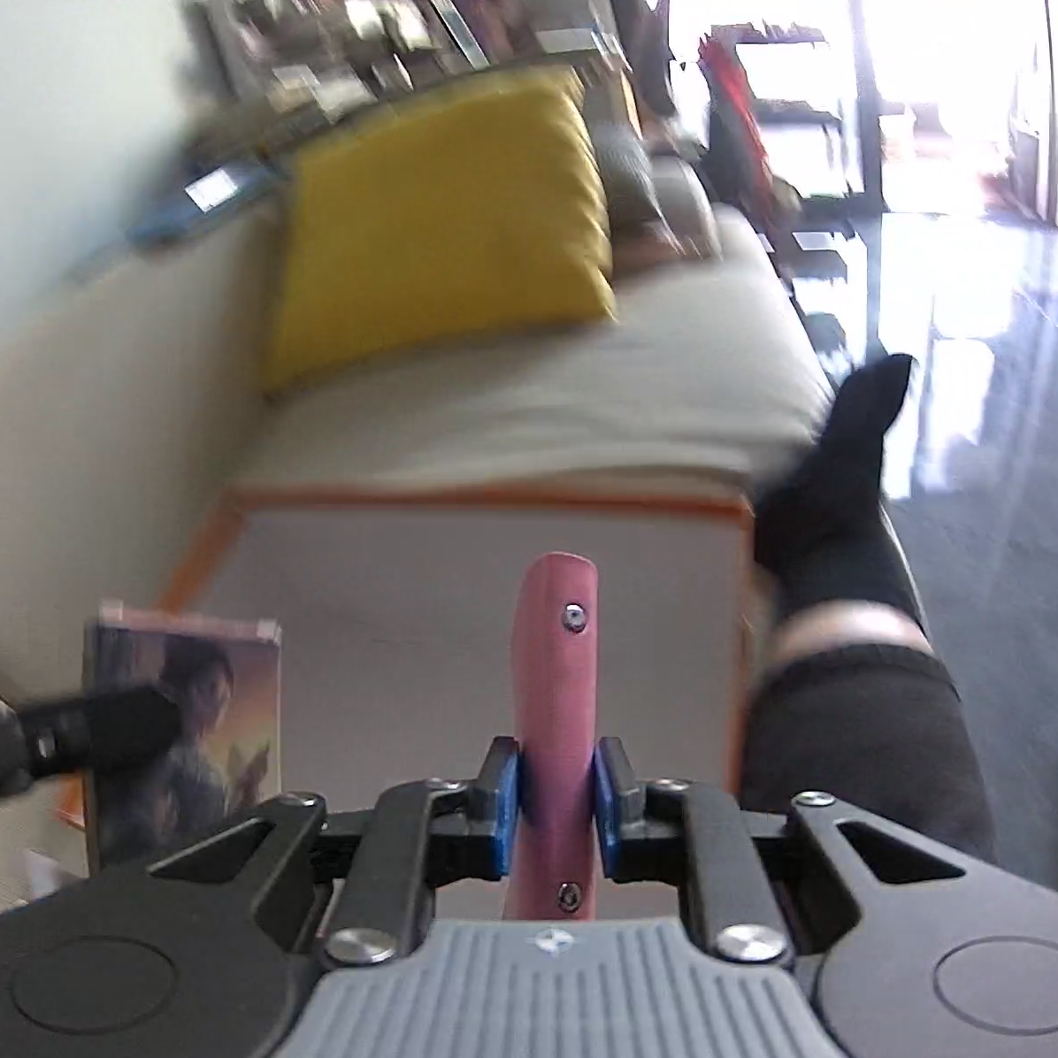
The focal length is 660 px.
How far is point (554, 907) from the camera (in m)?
0.12
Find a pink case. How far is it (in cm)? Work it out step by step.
Position in the image: (557, 709)
Opposite edges: (515, 735), (596, 737)
Size in the image = √((596 - 515)² + (737 - 735)²) = 81 px
Real size ≈ 1.5 cm
Distance = focal length · real size / size in the image = 660 · 1.5 / 81 = 12.2 cm
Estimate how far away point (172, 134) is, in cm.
78.9
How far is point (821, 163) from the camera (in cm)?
171.3
